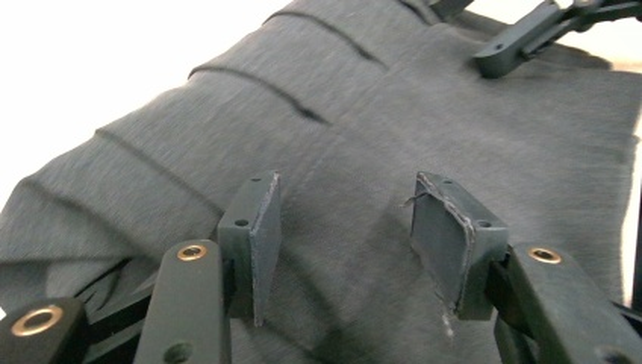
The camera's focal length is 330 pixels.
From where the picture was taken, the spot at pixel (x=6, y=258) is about 113 mm away.
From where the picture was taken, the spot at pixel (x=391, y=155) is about 126 mm away.
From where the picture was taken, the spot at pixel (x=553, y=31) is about 157 mm away.
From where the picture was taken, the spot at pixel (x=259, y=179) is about 94 mm away.
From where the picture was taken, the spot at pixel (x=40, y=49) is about 202 mm away.
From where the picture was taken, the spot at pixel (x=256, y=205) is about 79 mm away.
